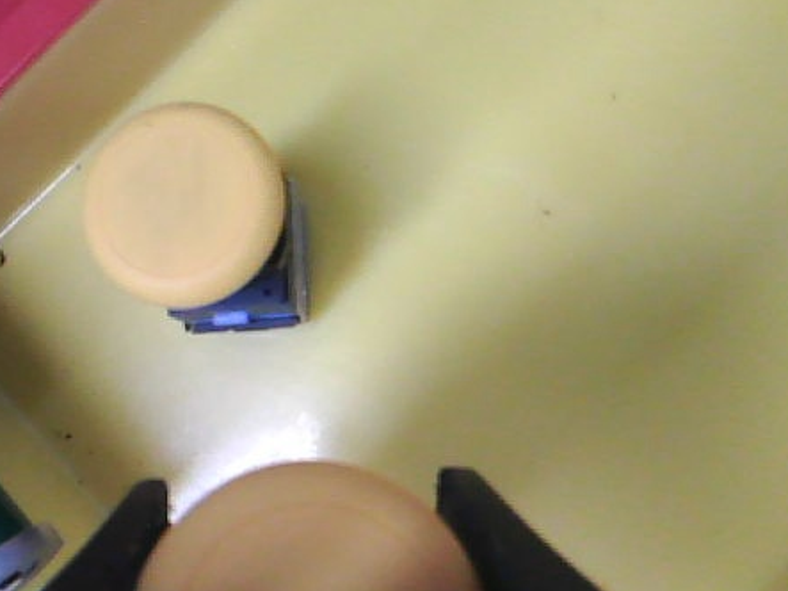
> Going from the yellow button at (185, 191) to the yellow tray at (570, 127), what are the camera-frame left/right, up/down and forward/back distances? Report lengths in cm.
right by 8.9, up by 2.5, forward by 6.6
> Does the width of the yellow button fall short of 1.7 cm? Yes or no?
No
